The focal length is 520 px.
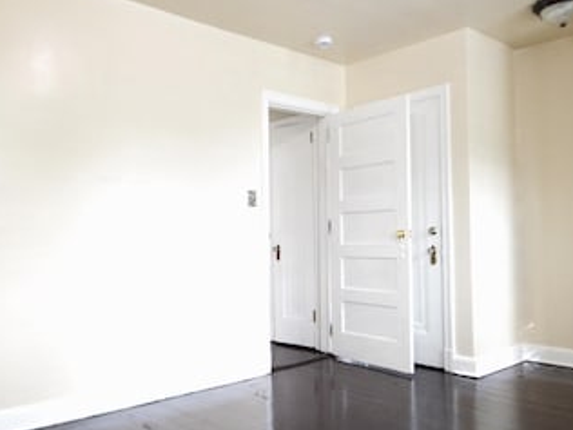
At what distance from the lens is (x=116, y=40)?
3.20 meters

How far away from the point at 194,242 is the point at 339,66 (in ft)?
7.31

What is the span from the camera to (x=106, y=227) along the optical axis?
3089 mm

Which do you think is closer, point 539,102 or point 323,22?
point 323,22

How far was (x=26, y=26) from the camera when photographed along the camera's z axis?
278 cm

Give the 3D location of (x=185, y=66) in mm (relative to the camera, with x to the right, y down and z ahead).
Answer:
(-721, -1041, 3591)

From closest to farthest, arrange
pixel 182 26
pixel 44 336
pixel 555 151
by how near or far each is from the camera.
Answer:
pixel 44 336 < pixel 182 26 < pixel 555 151

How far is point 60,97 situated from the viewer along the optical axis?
2908 millimetres

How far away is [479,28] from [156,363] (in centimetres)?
338

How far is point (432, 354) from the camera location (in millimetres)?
4260

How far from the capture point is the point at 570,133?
4437mm

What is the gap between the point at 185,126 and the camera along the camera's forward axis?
3565mm

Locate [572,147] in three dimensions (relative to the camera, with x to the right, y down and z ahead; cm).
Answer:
(222, -53, 443)

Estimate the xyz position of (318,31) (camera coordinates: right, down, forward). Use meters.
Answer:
(0.21, -1.37, 3.96)

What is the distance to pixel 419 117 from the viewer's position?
437 centimetres

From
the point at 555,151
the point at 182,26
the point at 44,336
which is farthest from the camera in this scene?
the point at 555,151

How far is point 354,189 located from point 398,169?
43 cm

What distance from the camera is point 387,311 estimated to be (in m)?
4.11

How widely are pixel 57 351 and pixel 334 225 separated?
2.50m

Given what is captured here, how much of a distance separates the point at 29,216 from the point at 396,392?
2589mm

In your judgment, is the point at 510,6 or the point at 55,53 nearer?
the point at 55,53

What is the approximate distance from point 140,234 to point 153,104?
873 millimetres

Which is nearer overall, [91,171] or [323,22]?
[91,171]
